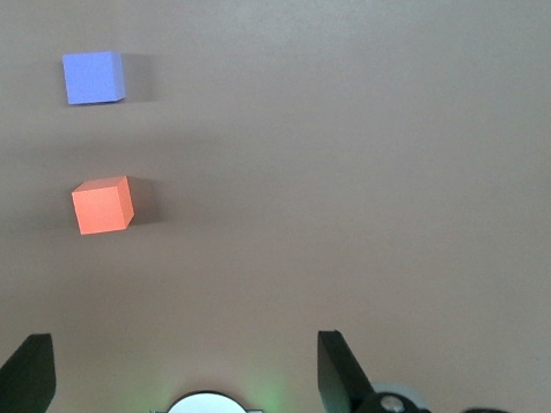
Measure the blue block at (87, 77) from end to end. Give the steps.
Real size ≈ 7.1 cm
Edges: (65, 79), (123, 75)
Size in the image = √((123 - 65)² + (79 - 75)²) = 58 px
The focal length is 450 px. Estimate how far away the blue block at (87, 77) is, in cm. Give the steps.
Distance from the camera = focal length × real size / size in the image = 450 × 7.1 / 58 = 55.1 cm
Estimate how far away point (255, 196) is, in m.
0.644
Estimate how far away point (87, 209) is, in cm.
59.0
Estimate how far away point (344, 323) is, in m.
0.696
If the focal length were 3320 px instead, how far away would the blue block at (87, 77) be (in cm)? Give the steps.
Distance from the camera = focal length × real size / size in the image = 3320 × 7.1 / 58 = 406.4 cm
